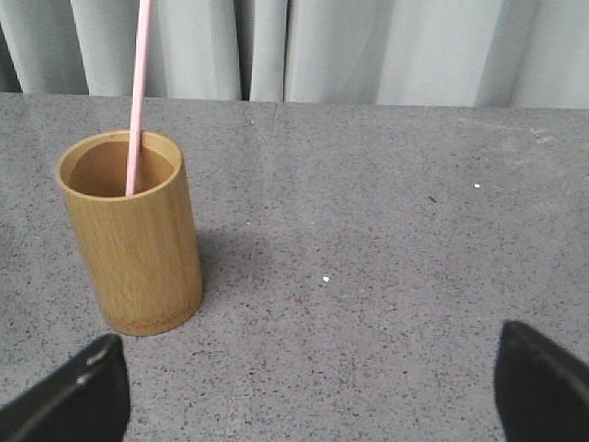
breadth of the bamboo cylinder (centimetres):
7.3
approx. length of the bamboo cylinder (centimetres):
14.7
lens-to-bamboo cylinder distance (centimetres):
35.5
